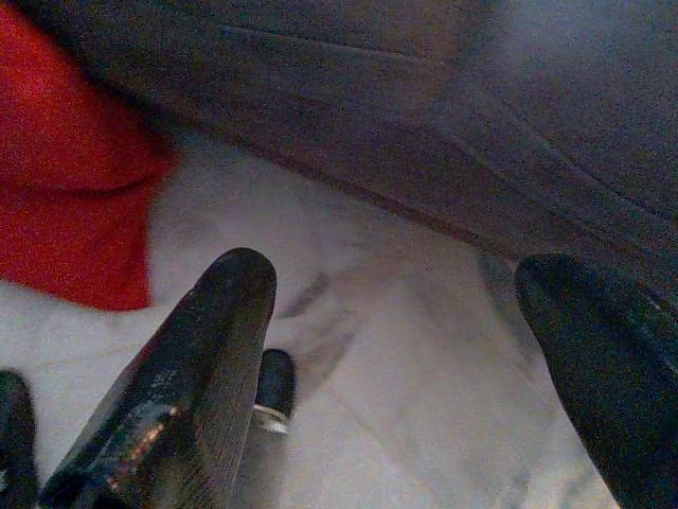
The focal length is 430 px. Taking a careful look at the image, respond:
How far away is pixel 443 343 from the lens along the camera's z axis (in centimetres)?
65.2

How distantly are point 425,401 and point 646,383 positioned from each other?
612 millimetres

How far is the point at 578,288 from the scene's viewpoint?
0.08 metres

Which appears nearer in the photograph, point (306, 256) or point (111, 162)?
point (111, 162)

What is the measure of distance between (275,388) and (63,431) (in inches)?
11.95

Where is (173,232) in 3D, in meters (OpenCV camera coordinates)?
(-0.251, -0.025, 0.645)

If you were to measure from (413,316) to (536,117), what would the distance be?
0.42 metres

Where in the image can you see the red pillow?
[64, 202]

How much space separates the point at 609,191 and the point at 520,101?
0.305 feet

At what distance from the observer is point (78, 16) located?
30.3cm

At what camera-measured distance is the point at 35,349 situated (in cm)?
59.9

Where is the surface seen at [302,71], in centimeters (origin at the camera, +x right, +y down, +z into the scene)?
(-2.6, -12.2, 29.4)

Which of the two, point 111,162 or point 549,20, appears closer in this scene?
point 549,20

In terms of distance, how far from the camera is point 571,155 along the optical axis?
0.950 feet

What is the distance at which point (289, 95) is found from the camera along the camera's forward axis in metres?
0.32

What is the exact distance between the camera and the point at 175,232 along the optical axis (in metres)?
0.65

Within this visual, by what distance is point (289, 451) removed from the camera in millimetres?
605
